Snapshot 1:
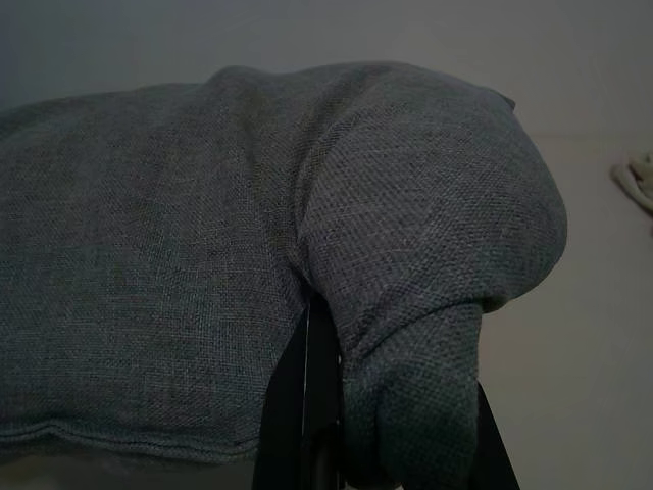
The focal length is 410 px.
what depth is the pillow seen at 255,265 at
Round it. I'd say 11cm.
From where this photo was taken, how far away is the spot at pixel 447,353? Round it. Approximately 6cm.
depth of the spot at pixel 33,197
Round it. The spot at pixel 33,197 sits about 14cm away.
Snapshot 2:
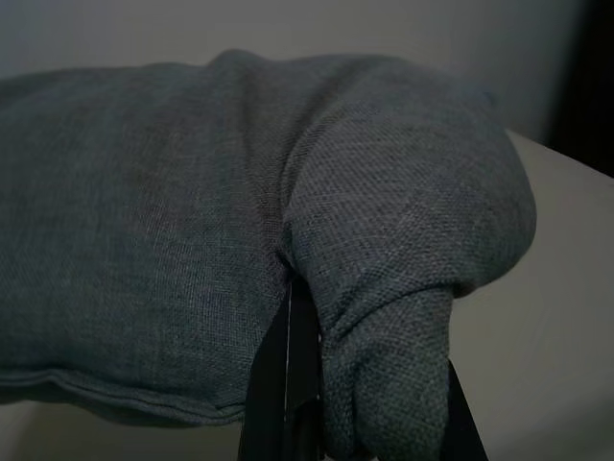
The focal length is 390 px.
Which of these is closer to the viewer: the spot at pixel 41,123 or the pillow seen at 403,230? The pillow seen at 403,230 is closer.
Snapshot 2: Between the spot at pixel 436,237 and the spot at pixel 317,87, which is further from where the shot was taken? The spot at pixel 317,87, it's more distant.
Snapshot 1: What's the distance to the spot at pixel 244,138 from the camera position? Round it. Estimated at 14cm.
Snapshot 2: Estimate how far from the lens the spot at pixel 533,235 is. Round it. The camera is 11cm from the spot at pixel 533,235.
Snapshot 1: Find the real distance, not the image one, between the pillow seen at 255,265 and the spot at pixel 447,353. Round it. 6cm
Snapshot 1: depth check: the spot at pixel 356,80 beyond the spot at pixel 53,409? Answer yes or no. Yes
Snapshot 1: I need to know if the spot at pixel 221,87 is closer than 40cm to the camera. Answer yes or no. Yes
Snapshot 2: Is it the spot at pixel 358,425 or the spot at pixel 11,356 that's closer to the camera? The nearer one is the spot at pixel 358,425.
